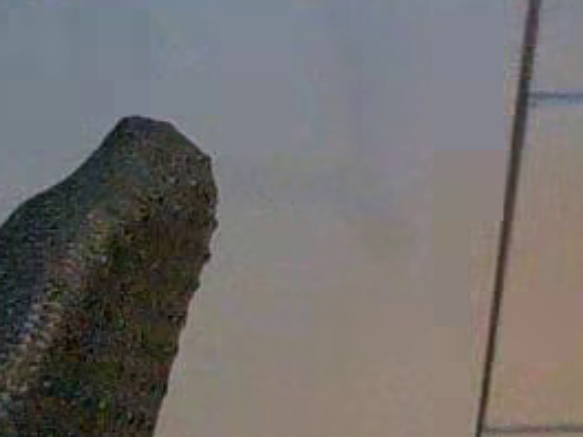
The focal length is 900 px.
Which one's further back, point column 542, row 126 or point column 144, row 276?
(A) point column 144, row 276 (B) point column 542, row 126
(B)
At what distance from the camera does point column 504, row 369 appear?
(A) 19.7 inches (B) 30.0 inches
(A)
quick q: point column 427, row 431 under 16 inches from the cam?
(A) Yes (B) No
(B)
depth of point column 469, row 382 relative to point column 427, row 3, how much more
(A) 7.0 inches (B) 3.4 inches (C) 0.8 inches (D) 1.6 inches
(A)
distance point column 427, row 431 and point column 542, row 126
(A) 4.4 inches (B) 9.4 inches (C) 20.3 inches (D) 43.9 inches
(B)
Determine the distance from point column 469, row 382 to point column 427, row 3.
(A) 10.0 inches (B) 6.9 inches
(A)
